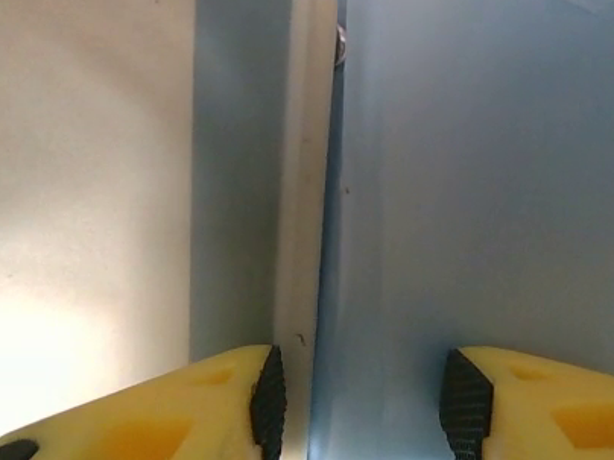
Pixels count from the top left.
Query: Bucketing x into two bins where bin 0 is the right half, which does the part of the brown card holder located at (560, 160) fall in, column 1 or column 0?
Result: Column 0.
Query: Does dragging the pale card located at (43, 190) leftward take it away from the middle of the image?
Result: Yes.
Query: Would panning the wrist camera slightly right bring the brown card holder located at (560, 160) nearer the image centre?
Result: Yes.
Query: To line up the gripper with the pale card located at (43, 190), which way, left or right, should the pale card located at (43, 190) be moved in the camera's view?
Result: Right.
